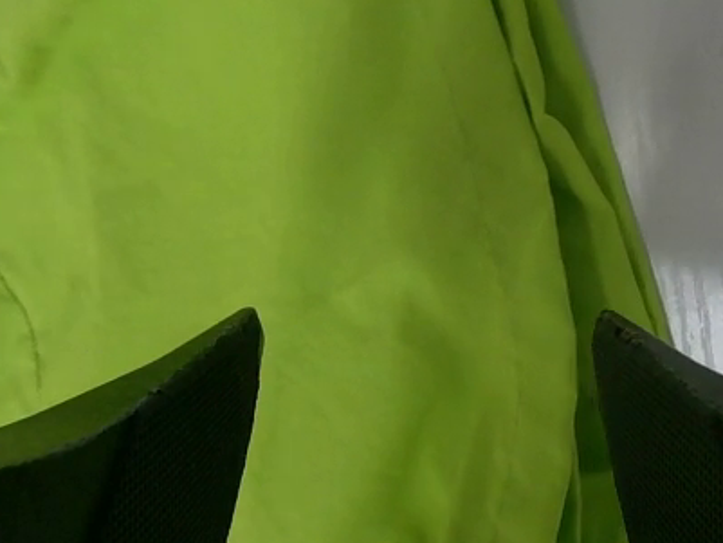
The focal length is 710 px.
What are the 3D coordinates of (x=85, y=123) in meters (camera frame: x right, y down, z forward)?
(-0.106, -0.057, 0.274)

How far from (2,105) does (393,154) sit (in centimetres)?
18.3

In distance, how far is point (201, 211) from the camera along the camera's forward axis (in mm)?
257

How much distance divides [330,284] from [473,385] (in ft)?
0.18

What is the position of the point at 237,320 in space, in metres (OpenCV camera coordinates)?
(-0.023, 0.009, 0.133)

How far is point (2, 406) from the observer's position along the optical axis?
0.36 m

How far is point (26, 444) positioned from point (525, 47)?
0.14 meters

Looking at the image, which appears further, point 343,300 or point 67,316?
point 67,316

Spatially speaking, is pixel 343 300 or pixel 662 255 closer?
pixel 662 255

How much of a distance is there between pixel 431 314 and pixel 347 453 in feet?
0.21

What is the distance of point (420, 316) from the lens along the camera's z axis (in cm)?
20.5

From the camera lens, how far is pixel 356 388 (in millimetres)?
230

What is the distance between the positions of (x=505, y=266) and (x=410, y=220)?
31 millimetres

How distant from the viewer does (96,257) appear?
29.4 cm

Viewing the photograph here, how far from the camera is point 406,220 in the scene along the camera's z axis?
20.0 cm

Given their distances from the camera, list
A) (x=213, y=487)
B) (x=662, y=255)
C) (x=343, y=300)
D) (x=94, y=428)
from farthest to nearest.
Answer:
(x=343, y=300) > (x=662, y=255) > (x=213, y=487) > (x=94, y=428)

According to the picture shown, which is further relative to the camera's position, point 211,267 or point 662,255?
point 211,267

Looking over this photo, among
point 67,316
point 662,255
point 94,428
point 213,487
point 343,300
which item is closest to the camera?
point 94,428

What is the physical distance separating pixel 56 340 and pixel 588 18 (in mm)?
269

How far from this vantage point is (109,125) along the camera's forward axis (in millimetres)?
268

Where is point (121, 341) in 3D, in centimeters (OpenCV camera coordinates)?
(-9.9, 2.9, 30.0)

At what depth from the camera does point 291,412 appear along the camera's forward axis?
0.813ft

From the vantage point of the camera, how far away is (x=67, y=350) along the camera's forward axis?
0.32m
